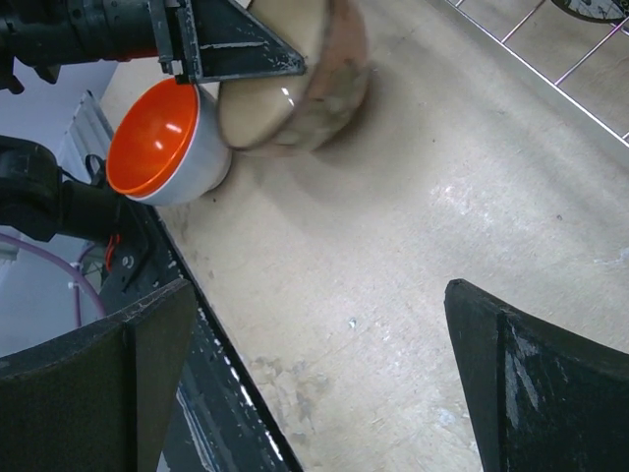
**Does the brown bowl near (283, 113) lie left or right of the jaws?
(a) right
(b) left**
(b)

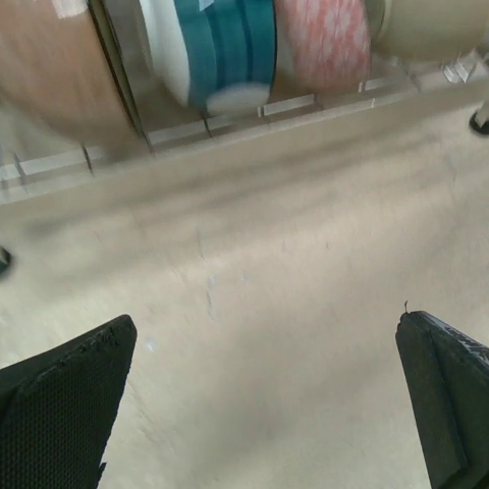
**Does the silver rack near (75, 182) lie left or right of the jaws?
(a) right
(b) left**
(b)

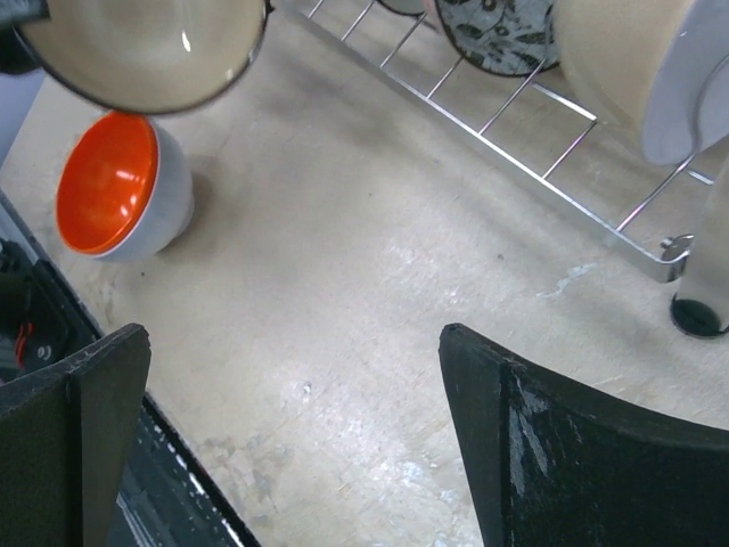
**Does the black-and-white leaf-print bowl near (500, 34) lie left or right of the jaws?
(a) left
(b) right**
(b)

